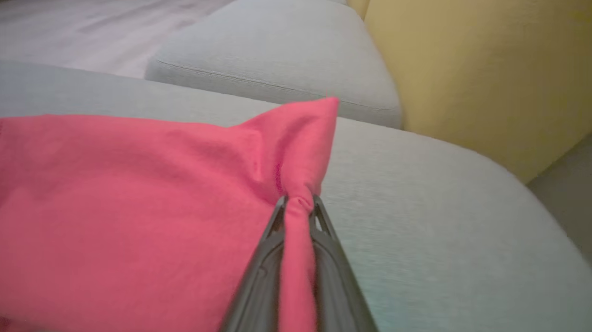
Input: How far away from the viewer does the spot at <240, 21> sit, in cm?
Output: Roughly 59.9 cm.
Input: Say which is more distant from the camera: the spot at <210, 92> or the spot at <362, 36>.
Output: Probably the spot at <362, 36>.
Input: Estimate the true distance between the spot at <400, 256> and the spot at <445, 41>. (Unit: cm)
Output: 46.2 cm
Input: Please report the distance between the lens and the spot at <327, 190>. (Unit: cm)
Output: The spot at <327, 190> sits about 20.4 cm away.
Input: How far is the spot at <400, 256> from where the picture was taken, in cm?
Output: About 17.0 cm from the camera.
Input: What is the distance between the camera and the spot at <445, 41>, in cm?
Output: Maybe 44.9 cm.
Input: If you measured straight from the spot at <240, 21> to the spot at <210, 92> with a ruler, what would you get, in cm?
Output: ~38.7 cm
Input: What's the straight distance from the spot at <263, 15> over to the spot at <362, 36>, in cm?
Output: Just about 31.9 cm.
